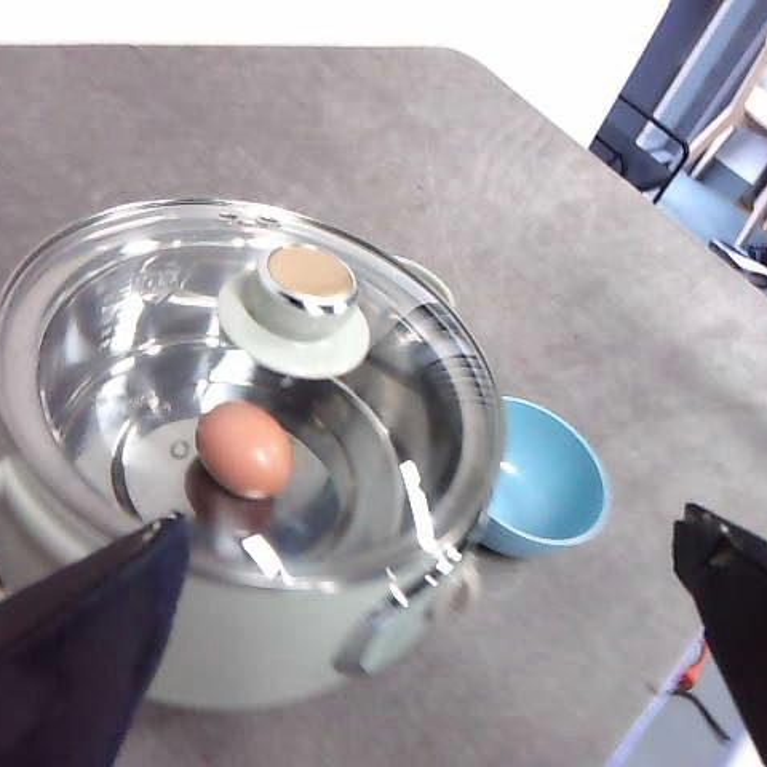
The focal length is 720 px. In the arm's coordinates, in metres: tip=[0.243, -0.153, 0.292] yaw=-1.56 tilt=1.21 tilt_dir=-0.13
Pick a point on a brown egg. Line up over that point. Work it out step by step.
Brown egg: at (245, 449)
Going straight down, the gripper lands: below the image
Gap right in the image ≈ -0.036 m
Gap up in the image ≈ 0.172 m
Image right, in the arm's axes = (cos(yaw), sin(yaw)) = (cos(-1.56), sin(-1.56)) = (0.011, -1.000)
Image up, in the arm's axes = (-sin(yaw), cos(yaw)) = (1.000, 0.011)
Move = gap right × image right + gap up × image up = -0.036 × (0.011, -1.000) + 0.172 × (1.000, 0.011) = (0.172, 0.038) m
New position = tip + move = (0.243, -0.153) + (0.172, 0.038) = (0.415, -0.115) m
Length of the move = √(0.172² + 0.038²) = 0.176 m
Lined up to begin with (within 0.02 m)? 0.176 ≥ 0.02, so no
